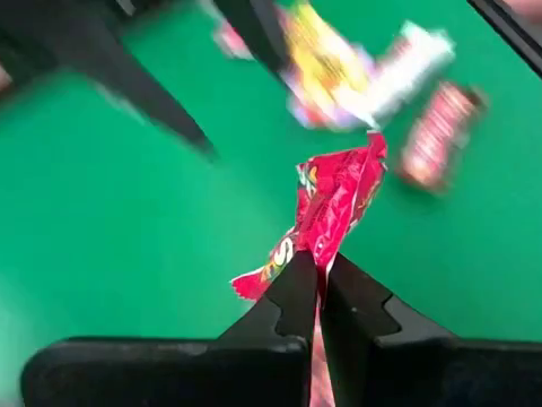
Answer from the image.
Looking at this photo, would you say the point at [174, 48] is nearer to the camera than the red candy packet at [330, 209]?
No
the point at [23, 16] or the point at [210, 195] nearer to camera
The point at [23, 16]
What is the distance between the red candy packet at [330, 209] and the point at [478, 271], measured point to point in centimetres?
21.0 cm
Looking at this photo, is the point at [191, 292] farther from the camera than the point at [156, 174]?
No
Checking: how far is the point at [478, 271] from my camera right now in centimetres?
26.3 cm
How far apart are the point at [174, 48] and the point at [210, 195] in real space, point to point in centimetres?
23.2 cm
